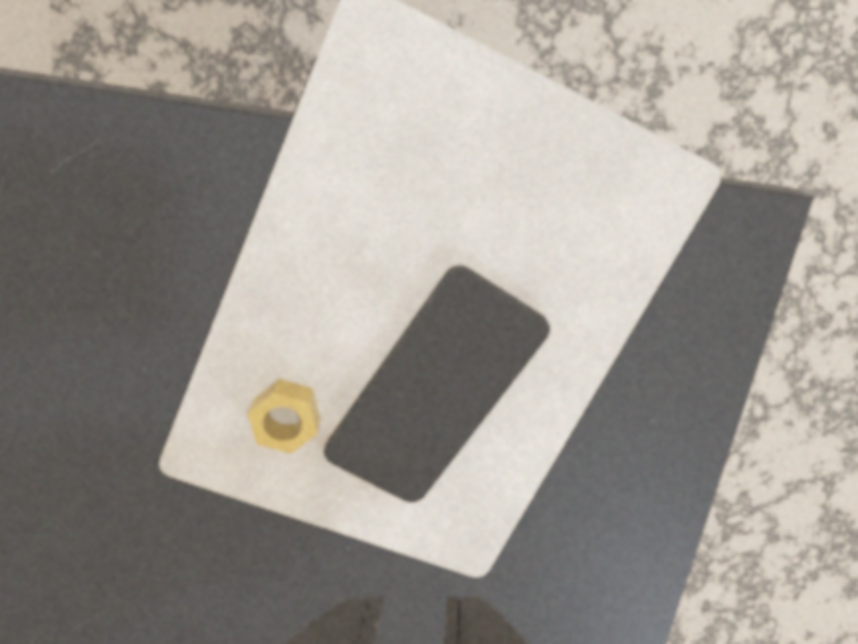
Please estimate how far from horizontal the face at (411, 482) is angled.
0°

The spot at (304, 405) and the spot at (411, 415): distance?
6.8 centimetres

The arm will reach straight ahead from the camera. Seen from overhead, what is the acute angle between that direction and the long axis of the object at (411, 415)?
37°

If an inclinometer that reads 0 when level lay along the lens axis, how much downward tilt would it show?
68°

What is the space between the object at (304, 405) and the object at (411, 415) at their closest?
1.1 centimetres

